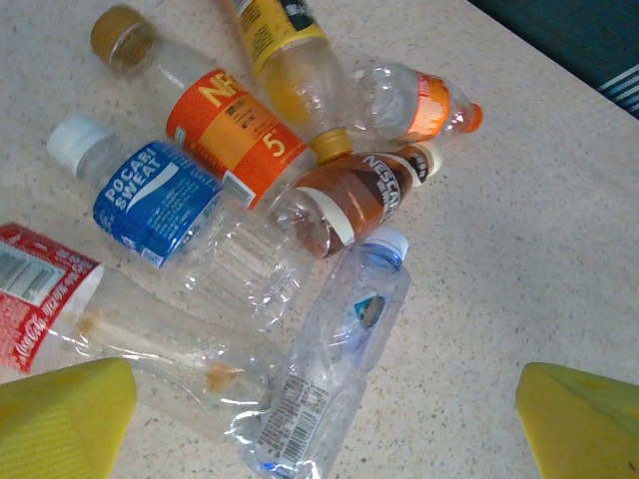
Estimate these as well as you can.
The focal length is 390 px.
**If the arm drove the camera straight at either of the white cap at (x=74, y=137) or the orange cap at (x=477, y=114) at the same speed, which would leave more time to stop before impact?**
The orange cap

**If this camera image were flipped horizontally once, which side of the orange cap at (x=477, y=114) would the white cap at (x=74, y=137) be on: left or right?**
Right

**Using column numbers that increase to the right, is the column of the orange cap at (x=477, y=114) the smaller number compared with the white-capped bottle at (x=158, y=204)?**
No

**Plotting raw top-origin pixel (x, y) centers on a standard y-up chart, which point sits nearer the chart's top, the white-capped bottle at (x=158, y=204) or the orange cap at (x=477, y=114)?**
The white-capped bottle

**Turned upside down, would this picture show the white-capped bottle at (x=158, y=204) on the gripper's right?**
Yes

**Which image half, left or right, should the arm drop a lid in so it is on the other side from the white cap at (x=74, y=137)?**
Right

